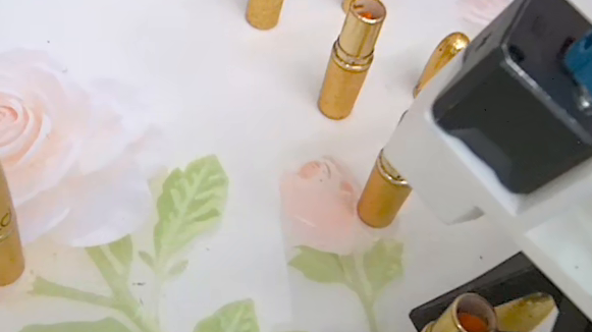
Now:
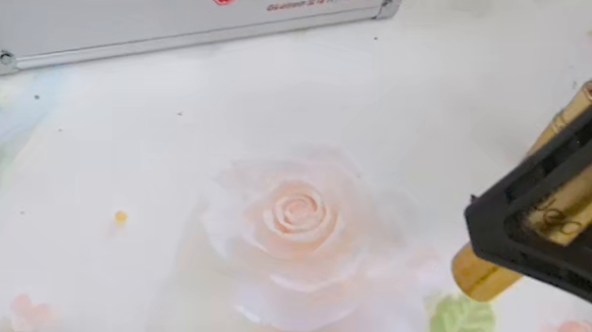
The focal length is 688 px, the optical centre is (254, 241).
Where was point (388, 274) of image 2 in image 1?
[106, 165]
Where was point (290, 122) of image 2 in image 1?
out of view
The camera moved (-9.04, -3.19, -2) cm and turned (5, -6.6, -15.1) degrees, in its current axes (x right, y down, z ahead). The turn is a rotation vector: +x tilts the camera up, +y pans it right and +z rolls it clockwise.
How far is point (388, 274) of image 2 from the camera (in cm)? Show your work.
Same point in image 1: (106, 165)
Lens distortion: small
Without the rotation = (106, 165) rotated by (-5, 6.6, 15.1) degrees = (204, 201)
Shift in x = 204 - 388 = -184 px
Pixels from centre = 204 - 254 = -50 px
Depth = (focal length * move right - pixels from centre * move ahead) / shift = (688 * (-9.04) - (-50) * (-2)) / (-184) = (-6219.52 - 100) / (-184) = -6319.52 / (-184) = 34.3 cm
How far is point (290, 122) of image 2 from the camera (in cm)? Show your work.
Same point in image 1: out of view, so can't triangulate
Depth ≈ 37.9 cm
